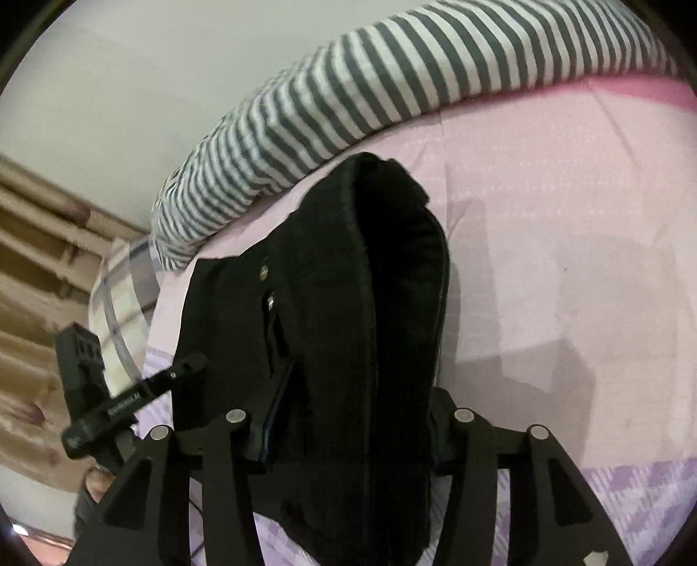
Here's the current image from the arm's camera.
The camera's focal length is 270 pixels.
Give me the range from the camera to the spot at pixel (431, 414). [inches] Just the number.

3

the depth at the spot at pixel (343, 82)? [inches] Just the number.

6

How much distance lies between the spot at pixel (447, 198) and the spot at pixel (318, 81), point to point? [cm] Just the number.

13

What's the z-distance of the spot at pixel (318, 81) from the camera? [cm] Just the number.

16

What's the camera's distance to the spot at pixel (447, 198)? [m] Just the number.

0.15

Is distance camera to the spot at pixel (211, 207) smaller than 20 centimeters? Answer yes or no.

no

